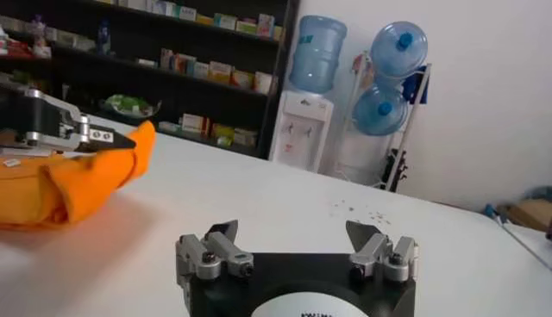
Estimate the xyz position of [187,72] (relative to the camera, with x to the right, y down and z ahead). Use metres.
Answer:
(-0.602, -0.584, 1.871)

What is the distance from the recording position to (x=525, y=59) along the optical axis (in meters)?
1.641

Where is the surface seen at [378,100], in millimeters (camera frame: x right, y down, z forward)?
(521, -323, 1501)

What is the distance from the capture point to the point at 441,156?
6.161ft

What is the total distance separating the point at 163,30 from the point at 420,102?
1.684m

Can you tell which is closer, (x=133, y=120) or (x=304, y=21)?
(x=304, y=21)

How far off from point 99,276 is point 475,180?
2.188 m

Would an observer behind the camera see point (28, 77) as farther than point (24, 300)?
Yes

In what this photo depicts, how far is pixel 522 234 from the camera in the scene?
1.957ft

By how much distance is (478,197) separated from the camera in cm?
192.0

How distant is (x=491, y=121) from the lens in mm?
1768

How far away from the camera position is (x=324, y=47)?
4.950ft

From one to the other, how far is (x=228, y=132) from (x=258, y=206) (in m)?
1.504

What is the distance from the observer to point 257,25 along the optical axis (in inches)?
65.86

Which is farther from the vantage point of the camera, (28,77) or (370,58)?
(28,77)

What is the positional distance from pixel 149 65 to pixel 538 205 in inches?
103.41

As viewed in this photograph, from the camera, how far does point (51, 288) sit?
263 mm

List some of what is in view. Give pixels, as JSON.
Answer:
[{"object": "shirt", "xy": [78, 178]}]
